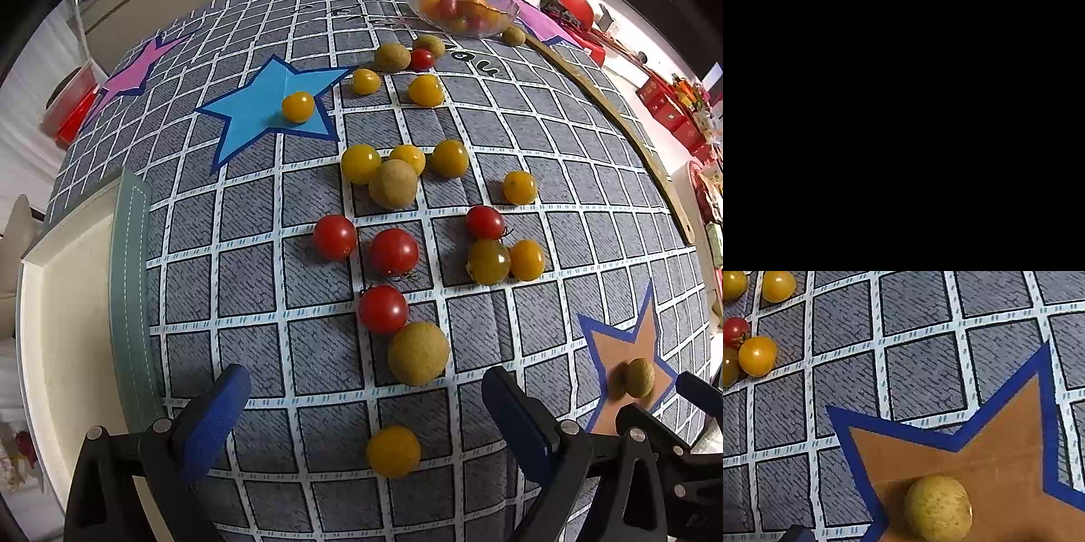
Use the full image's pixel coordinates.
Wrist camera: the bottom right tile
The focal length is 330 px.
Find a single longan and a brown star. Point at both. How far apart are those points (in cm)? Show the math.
Single longan: at (938, 510), depth ≈ 13.9 cm
Brown star: at (987, 513), depth ≈ 15.5 cm
Offset in the image plane ≈ 2.4 cm
Depth offset = 15.5 - 13.9 = 1.6 cm
Distance = √(offset in the image plane² + depth offset²) = √(2.4² + 1.6²) = 2.9 cm
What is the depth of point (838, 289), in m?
0.179
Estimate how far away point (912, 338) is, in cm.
17.0
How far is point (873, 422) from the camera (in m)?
0.166
